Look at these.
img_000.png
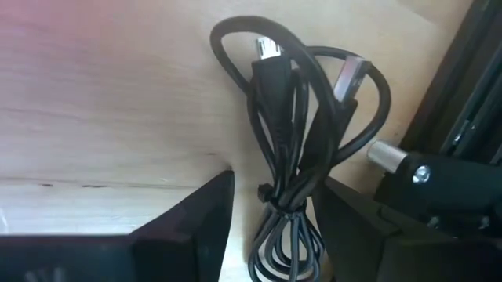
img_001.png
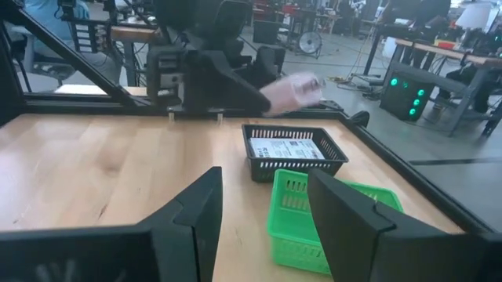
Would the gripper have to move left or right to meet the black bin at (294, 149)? Right.
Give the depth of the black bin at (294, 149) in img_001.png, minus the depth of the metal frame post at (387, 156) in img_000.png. 12.1 inches.
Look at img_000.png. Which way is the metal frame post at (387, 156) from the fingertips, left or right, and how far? Right by 2.2 inches.
